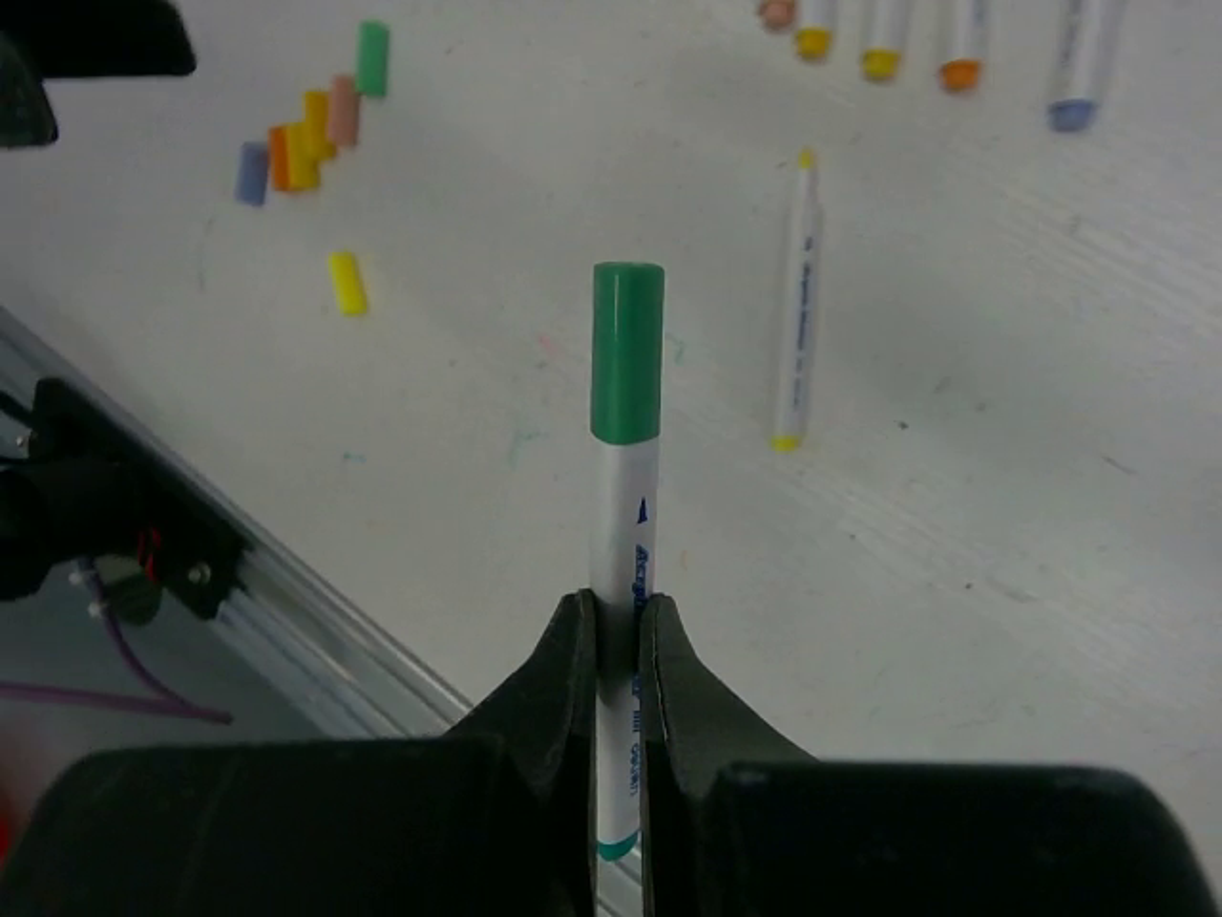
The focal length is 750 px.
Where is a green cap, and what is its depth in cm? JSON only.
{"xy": [625, 386], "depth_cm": 12.5}
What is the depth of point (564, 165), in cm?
31.7
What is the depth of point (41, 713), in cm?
60.8
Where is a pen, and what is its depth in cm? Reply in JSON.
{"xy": [799, 316], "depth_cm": 28.9}
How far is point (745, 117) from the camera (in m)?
0.28
